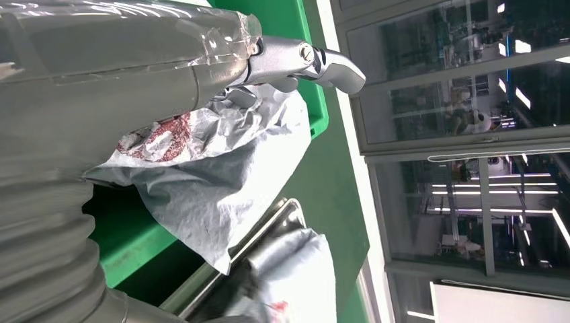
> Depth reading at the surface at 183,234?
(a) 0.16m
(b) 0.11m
a
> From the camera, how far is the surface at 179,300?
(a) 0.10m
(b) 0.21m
b
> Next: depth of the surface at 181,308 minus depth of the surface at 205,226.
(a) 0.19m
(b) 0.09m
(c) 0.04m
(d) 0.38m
c
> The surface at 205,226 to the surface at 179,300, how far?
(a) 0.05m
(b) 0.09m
b
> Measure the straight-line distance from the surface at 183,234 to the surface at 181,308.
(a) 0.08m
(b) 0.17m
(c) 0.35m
a
